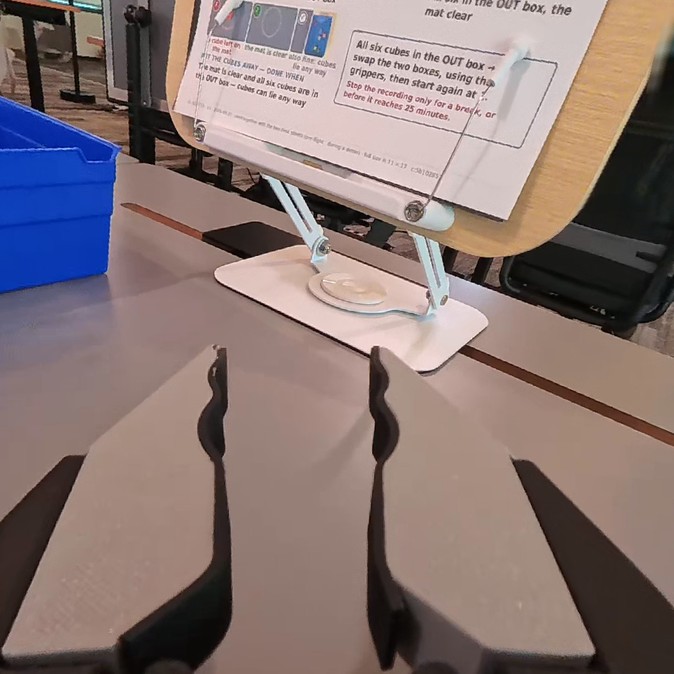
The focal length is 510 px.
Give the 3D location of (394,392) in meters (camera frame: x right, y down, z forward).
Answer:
(0.012, 0.014, 0.113)

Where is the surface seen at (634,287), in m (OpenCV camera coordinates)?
(0.925, -0.129, 1.727)

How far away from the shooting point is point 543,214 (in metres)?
0.292

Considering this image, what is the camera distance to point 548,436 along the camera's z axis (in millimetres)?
352

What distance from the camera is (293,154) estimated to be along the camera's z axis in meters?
0.371

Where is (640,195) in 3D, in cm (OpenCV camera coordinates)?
(88.8, -39.2, 166.4)

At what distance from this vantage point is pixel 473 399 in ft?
1.226

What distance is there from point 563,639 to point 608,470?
1.009 ft

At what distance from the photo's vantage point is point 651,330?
9.135 ft

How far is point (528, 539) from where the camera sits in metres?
0.076

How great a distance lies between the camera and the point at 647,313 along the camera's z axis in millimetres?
1754

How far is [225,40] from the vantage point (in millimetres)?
397

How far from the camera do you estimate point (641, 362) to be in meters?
0.491
